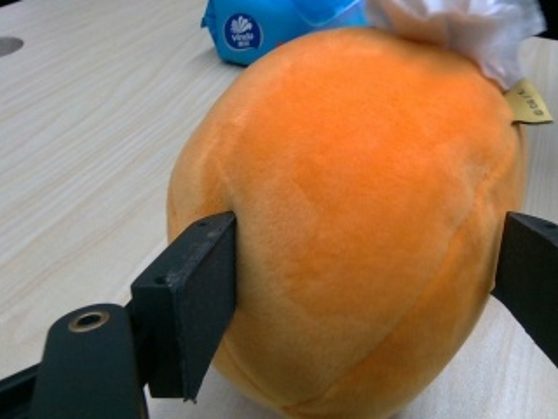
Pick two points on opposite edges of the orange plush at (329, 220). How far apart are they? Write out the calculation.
Real size ~ 8.2 cm
Edge pixels: (175, 167), (491, 277)
Size in pixels = sqrt((491 - 175)**2 + (277 - 167)**2) = 335 px
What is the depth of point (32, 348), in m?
0.156
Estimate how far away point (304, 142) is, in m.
0.079
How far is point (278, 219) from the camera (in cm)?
7.7
